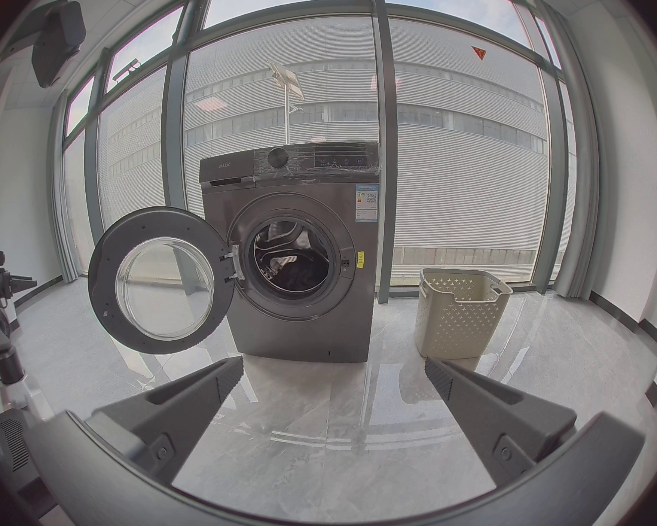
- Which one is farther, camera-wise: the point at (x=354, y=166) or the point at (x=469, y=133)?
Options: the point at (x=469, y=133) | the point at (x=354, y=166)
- the point at (x=469, y=133)
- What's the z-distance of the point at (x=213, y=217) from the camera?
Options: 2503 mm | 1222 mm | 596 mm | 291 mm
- 596 mm
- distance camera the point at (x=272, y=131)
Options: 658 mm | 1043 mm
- 1043 mm
